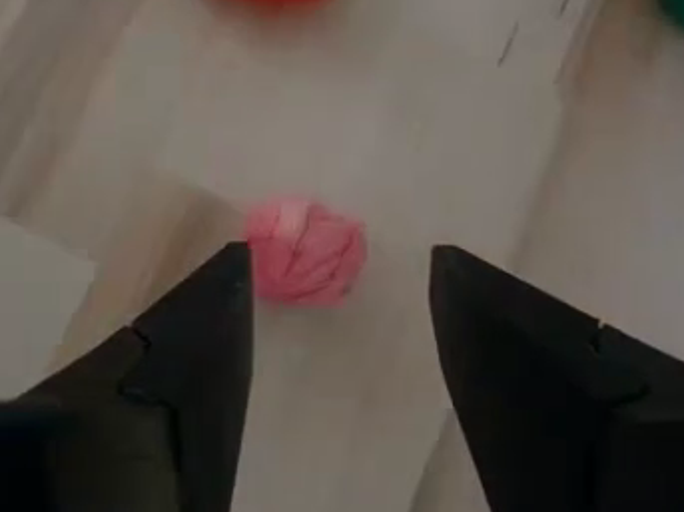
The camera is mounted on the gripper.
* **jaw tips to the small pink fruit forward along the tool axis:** 3 cm
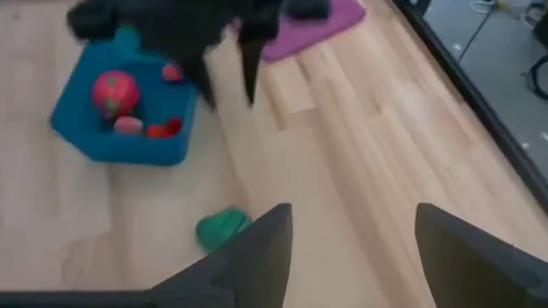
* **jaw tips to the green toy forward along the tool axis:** 20 cm
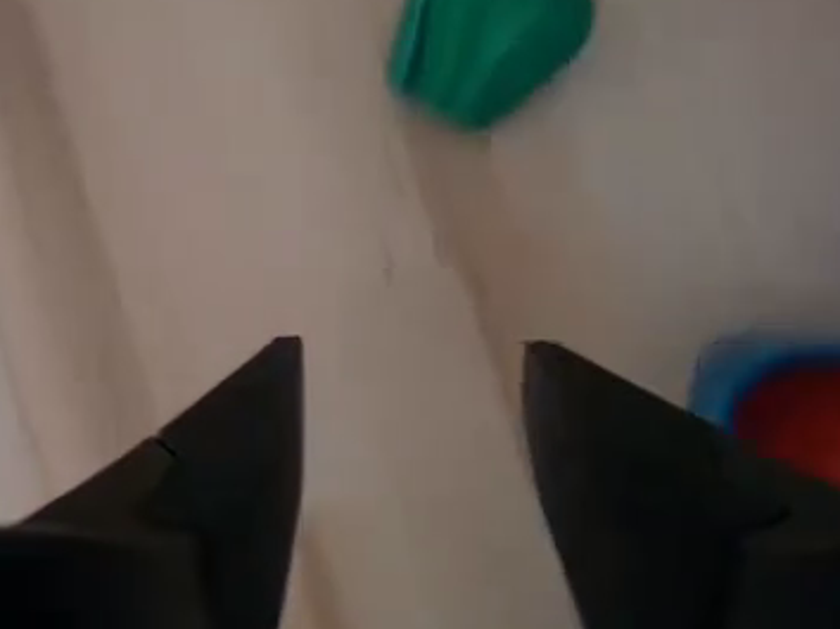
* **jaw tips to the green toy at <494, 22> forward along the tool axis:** 11 cm
